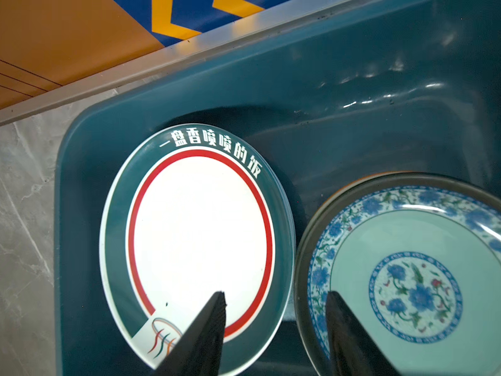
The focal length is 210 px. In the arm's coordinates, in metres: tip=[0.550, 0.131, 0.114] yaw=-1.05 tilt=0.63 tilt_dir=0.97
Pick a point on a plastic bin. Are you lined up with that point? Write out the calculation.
Plastic bin: pixel (441, 86)
Going straight down, the gripper lands at: (298, 265)
Gap right in the picture ≈ 0.104 m
Gap up in the picture ≈ 0.119 m
Picture right, in the arm's axes = (cos(yaw), sin(yaw)) = (cos(-1.05), sin(-1.05)) = (0.498, -0.867)
Picture up, in the arm's axes = (-sin(yaw), cos(yaw)) = (0.867, 0.498)
Move = gap right * picture right + gap up * picture up = 0.104 * (0.498, -0.867) + 0.119 * (0.867, 0.498) = (0.155, -0.031) m
Target = tip + move = (0.550, 0.131) + (0.155, -0.031) = (0.705, 0.100) m
Length of the move = sqrt(0.155^2 + (-0.031)^2) = 0.158 m
Lined up (within 0.02 m)? 0.158 >= 0.02, so no
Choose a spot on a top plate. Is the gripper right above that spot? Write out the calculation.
Top plate: pixel (197, 229)
Going straight down, the gripper lands at: (298, 265)
Gap right in the picture ≈ -0.091 m
Gap up in the picture ≈ 0.020 m
Picture right, in the arm's axes = (cos(yaw), sin(yaw)) = (cos(-1.05), sin(-1.05)) = (0.498, -0.867)
Picture up, in the arm's axes = (-sin(yaw), cos(yaw)) = (0.867, 0.498)
Move = gap right * picture right + gap up * picture up = -0.091 * (0.498, -0.867) + 0.020 * (0.867, 0.498) = (-0.028, 0.089) m
Target = tip + move = (0.550, 0.131) + (-0.028, 0.089) = (0.522, 0.220) m
Length of the move = sqrt((-0.028)^2 + 0.089^2) = 0.093 m
Lined up (within 0.02 m)? 0.093 >= 0.02, so no
